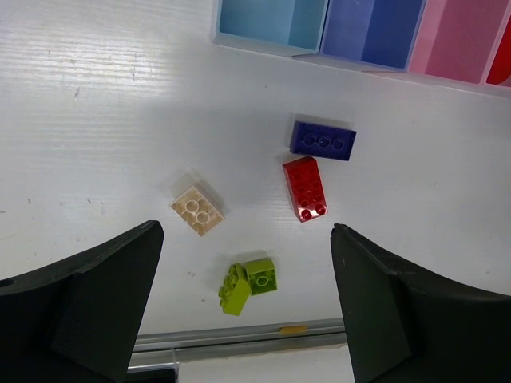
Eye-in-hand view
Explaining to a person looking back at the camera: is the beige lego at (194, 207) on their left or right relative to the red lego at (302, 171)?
right
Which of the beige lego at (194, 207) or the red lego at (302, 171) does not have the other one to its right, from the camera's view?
the red lego
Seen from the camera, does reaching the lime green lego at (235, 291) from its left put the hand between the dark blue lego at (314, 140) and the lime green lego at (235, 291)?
no
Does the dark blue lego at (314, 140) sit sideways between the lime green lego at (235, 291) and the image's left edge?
no
